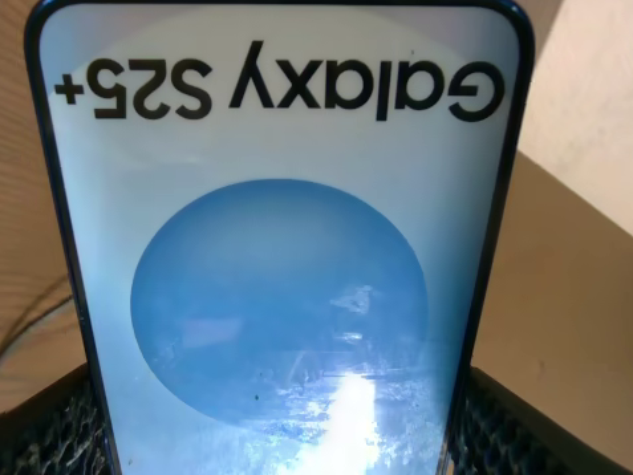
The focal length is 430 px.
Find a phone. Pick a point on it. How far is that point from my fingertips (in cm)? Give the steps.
Where the fingertips would meet: pixel (280, 389), depth ≈ 9.5 cm
Phone: pixel (279, 132), depth ≈ 6.7 cm
Forward = object depth - fingertip depth = 6.7 - 9.5 = -2.8 cm
Right of the fingertips ≈ 0.0 cm
Down from the fingertips ≈ -5.0 cm
Distance = sqrt(forward^2 + right^2 + down^2) = sqrt((-2.8)^2 + 0.0^2 + (-5.0)^2) = 5.7 cm
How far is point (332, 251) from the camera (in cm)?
7.5
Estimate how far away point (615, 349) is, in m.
0.791
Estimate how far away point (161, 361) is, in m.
0.083
